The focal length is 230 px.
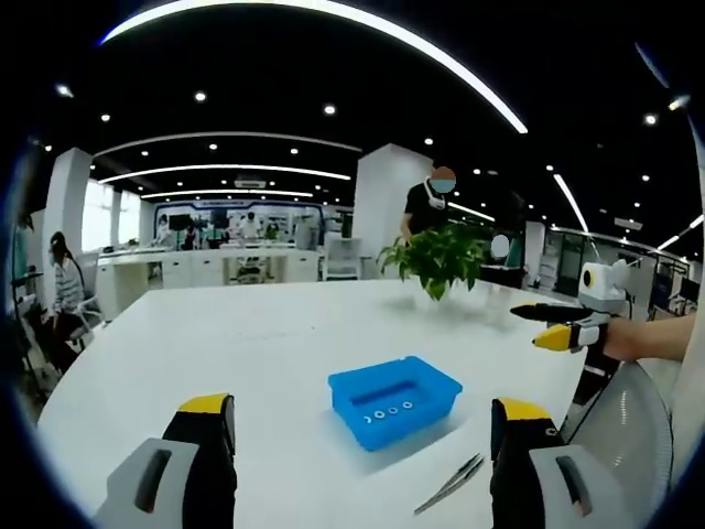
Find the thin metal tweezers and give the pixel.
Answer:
[451,485]

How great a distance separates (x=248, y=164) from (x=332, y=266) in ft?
10.455

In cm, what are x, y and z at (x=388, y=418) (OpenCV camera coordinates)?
(3.2, 19.2, 30.2)

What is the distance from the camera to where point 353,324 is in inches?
26.29

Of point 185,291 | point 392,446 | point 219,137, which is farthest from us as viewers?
point 219,137

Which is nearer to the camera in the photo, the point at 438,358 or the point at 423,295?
the point at 438,358

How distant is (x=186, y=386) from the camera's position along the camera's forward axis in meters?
0.287

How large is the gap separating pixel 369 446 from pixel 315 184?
5.716 meters

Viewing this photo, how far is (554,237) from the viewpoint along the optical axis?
418.5 cm

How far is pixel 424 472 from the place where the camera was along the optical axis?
0.674 ft

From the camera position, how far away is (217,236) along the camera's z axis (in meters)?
4.494

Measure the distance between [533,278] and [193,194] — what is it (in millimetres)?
8772

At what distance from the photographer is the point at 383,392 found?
0.362 m

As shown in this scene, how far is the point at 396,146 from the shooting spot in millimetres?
2927

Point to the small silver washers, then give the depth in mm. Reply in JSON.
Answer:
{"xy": [391, 411], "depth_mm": 317}

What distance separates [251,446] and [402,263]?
2.456 ft

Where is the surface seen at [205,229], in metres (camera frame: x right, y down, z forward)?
(-3.737, -1.334, 4.344)

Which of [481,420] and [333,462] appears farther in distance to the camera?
[481,420]

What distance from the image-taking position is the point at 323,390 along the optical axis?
36.1cm
